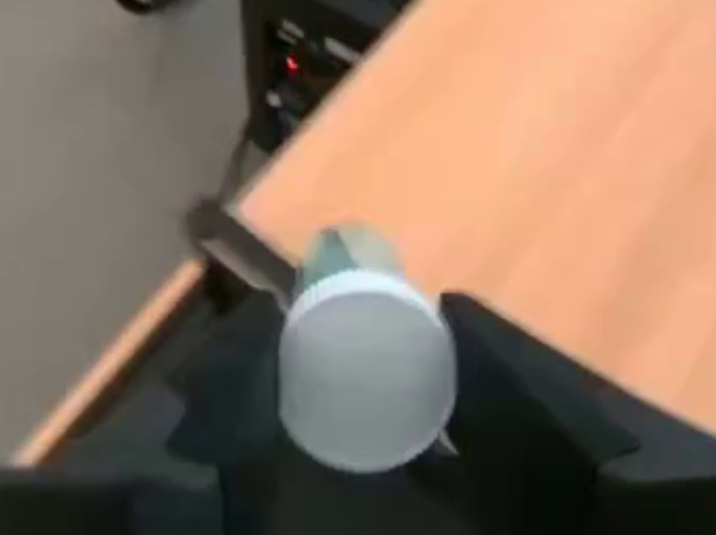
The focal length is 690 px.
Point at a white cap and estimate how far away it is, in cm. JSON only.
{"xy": [368, 347], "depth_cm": 8.9}
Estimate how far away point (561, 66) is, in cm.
26.9
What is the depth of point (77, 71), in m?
1.348
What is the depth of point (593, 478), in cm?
6.0
